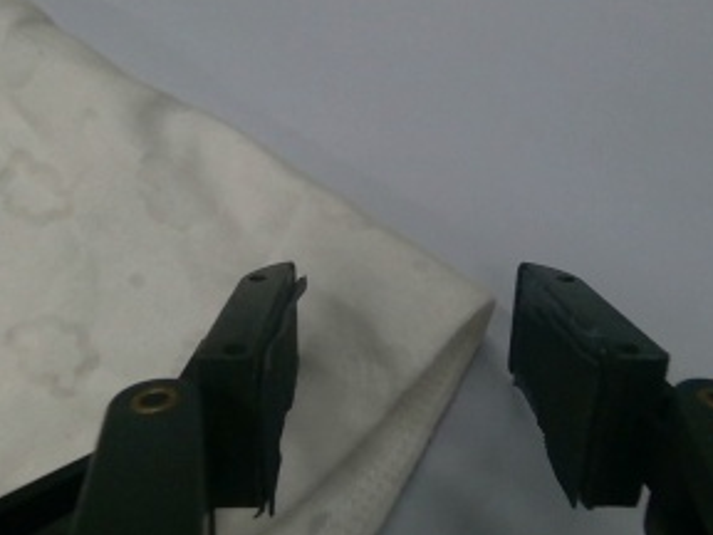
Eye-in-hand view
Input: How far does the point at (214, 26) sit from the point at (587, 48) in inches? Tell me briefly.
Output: I'd say 4.3 inches.
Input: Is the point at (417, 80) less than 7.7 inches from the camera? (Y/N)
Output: Y
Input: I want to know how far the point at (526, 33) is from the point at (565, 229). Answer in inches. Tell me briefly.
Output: I'd say 2.7 inches.
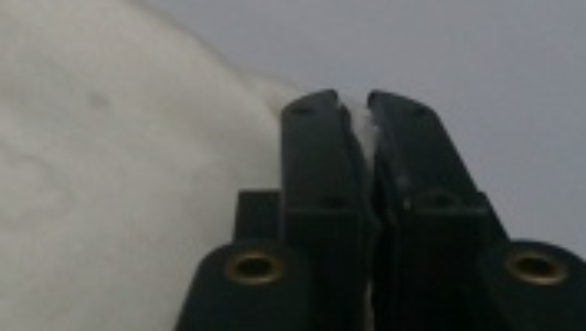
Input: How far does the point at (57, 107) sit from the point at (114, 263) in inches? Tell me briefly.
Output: I'd say 1.3 inches.
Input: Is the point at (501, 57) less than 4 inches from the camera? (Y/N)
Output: N
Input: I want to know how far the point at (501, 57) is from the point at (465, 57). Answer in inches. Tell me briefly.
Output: I'd say 0.4 inches.
